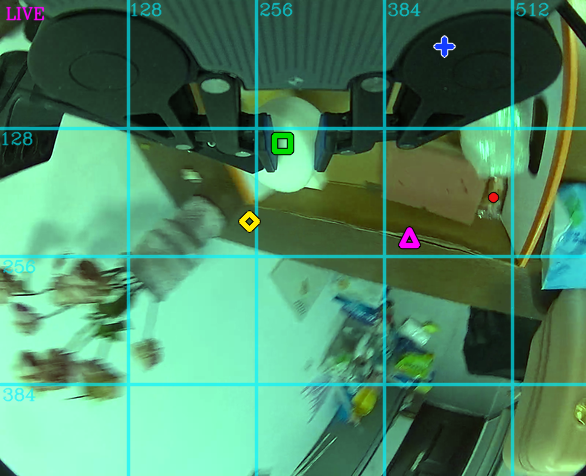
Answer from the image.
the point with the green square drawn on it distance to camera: 0.146 m
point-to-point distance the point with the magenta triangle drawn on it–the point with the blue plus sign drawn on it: 0.232 m
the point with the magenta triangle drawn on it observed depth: 0.253 m
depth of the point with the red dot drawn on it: 0.215 m
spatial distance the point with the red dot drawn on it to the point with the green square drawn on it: 0.215 m
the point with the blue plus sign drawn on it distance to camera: 0.040 m
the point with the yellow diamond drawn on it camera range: 0.557 m
